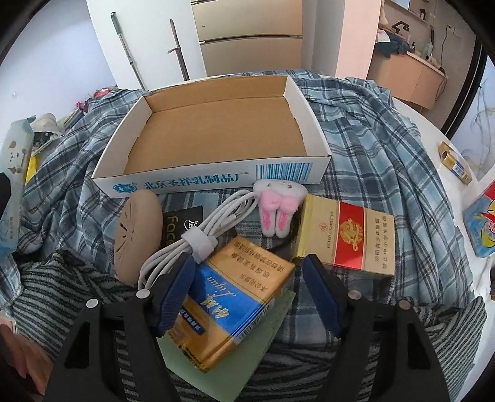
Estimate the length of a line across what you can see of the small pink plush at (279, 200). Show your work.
Real size ≈ 4.6 cm
Edge pixels: (276, 235), (281, 180)
Size in the image = √((281 - 276)² + (235 - 180)²) = 55 px
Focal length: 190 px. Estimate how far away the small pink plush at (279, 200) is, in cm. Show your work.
Depth = focal length × real size / size in the image = 190 × 4.6 / 55 = 15.9 cm
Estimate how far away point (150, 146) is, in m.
0.23
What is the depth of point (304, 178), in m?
0.17
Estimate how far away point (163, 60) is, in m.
1.06
